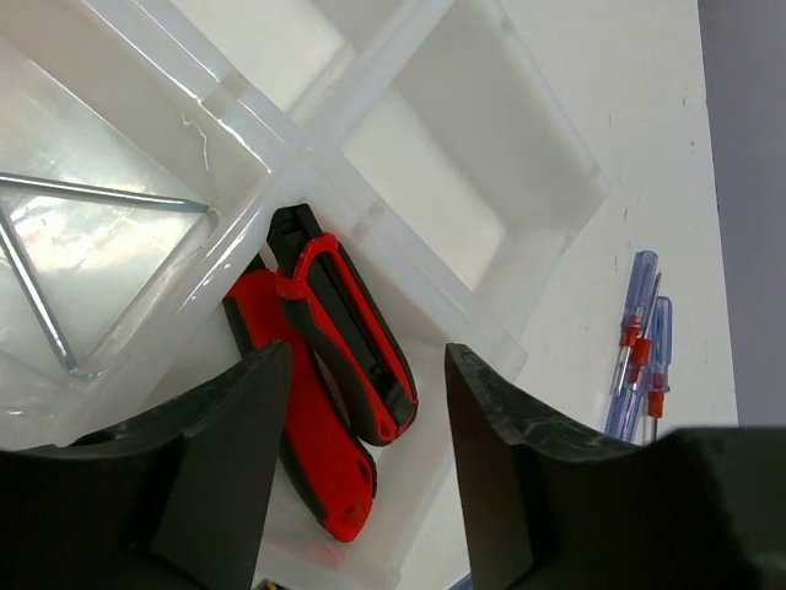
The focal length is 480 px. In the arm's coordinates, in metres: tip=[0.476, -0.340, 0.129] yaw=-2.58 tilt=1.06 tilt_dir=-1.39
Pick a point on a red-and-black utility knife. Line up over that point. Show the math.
Red-and-black utility knife: pixel (328, 306)
Where the gripper would land: (305, 348)
Offset right in the picture ≈ 0.006 m
Offset up in the picture ≈ 0.017 m
Picture right, in the arm's axes = (cos(yaw), sin(yaw)) = (cos(-2.58), sin(-2.58)) = (-0.846, -0.533)
Picture up, in the arm's axes = (-sin(yaw), cos(yaw)) = (0.533, -0.846)
Move = offset right × picture right + offset up × picture up = 0.006 × (-0.846, -0.533) + 0.017 × (0.533, -0.846) = (0.004, -0.018) m
New position = tip + move = (0.476, -0.340) + (0.004, -0.018) = (0.480, -0.358) m
Distance to move = √(0.004² + (-0.018)²) = 0.018 m
Already lined up (within 0.02 m)? 0.018 < 0.02, so yes
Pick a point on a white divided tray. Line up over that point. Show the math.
White divided tray: pixel (408, 117)
Where the gripper would land: (305, 348)
Offset right in the picture ≈ 0.085 m
Offset up in the picture ≈ 0.131 m
Picture right, in the arm's axes = (cos(yaw), sin(yaw)) = (cos(-2.58), sin(-2.58)) = (-0.846, -0.533)
Picture up, in the arm's axes = (-sin(yaw), cos(yaw)) = (0.533, -0.846)
Move = offset right × picture right + offset up × picture up = 0.085 × (-0.846, -0.533) + 0.131 × (0.533, -0.846) = (-0.002, -0.156) m
New position = tip + move = (0.476, -0.340) + (-0.002, -0.156) = (0.474, -0.496) m
Distance to move = √((-0.002)² + (-0.156)²) = 0.156 m
Already lined up (within 0.02 m)? 0.156 ≥ 0.02, so no
